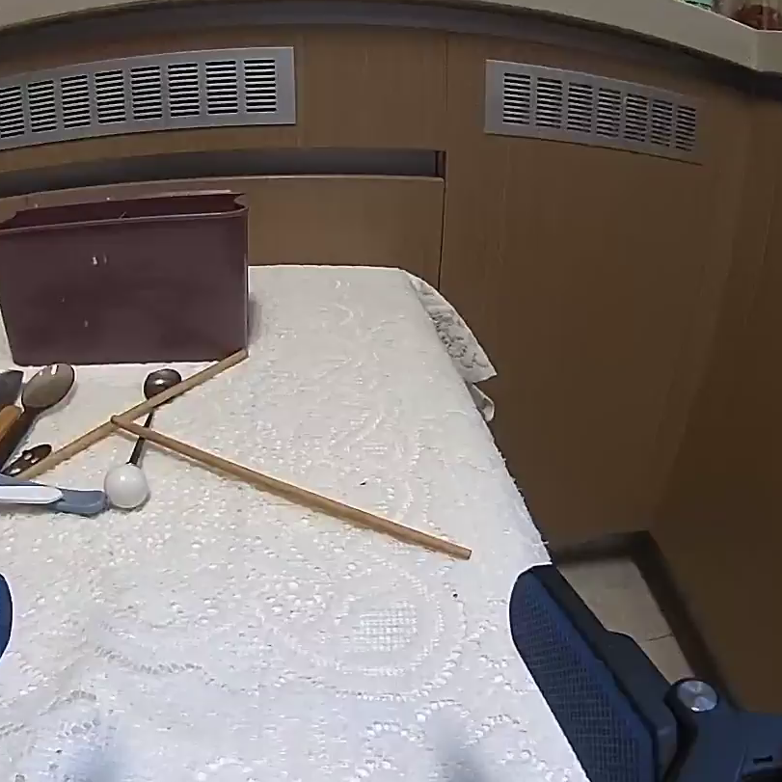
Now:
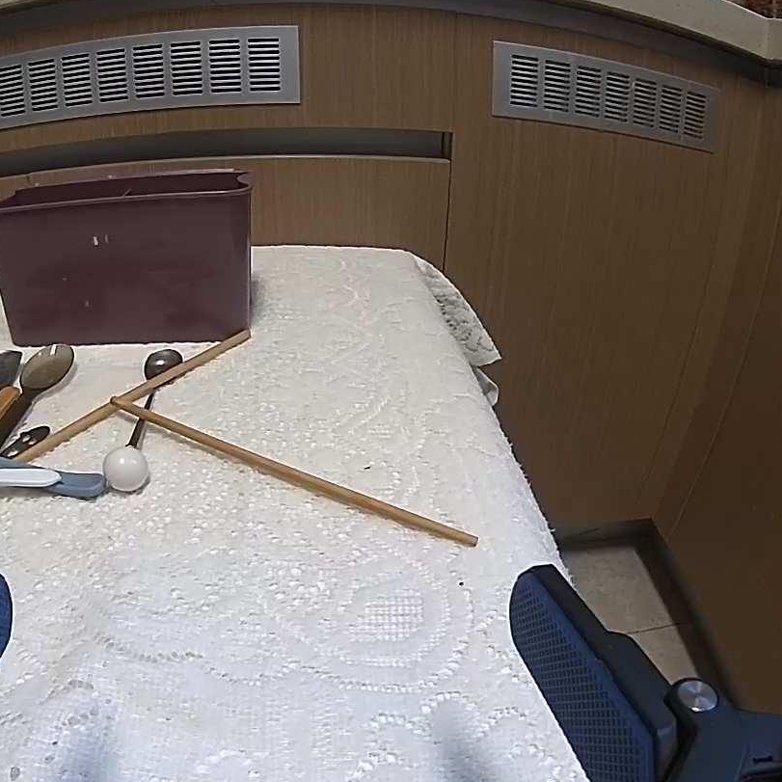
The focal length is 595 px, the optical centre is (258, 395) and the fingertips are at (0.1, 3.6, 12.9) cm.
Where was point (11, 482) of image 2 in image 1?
[13, 499]
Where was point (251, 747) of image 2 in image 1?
[249, 755]
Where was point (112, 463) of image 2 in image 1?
[112, 480]
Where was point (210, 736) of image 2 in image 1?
[209, 744]
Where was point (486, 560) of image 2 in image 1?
[478, 573]
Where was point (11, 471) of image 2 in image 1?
[13, 488]
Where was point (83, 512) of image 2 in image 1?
[84, 528]
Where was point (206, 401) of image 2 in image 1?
[204, 420]
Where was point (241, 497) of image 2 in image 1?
[239, 514]
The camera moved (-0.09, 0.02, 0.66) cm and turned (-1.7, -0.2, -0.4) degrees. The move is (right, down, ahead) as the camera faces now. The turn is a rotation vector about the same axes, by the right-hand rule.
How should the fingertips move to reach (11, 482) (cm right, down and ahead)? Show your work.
In image 1: (13, 499)
Lens distortion: too large to triangulate
Estimated depth ≈ 26.5 cm
Right of the camera ≈ -11.9 cm
Down from the camera ≈ 4.2 cm
Offset = (right, down, depth) − fingertips = (-11.9, 4.2, 26.5) − (0.1, 3.6, 12.9) = (-12.0, 0.6, 13.6) cm
Would the fingertips close on that exact spot? no
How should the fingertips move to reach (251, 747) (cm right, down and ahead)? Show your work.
In image 1: (249, 755)
Lens distortion: too large to triangulate
Estimated depth ≈ 16.4 cm
Right of the camera ≈ -0.2 cm
Down from the camera ≈ 11.1 cm
Offset = (right, down, depth) − fingertips = (-0.2, 11.1, 16.4) − (0.1, 3.6, 12.9) = (-0.3, 7.5, 3.5) cm
Would the fingertips close on that exact spot? no
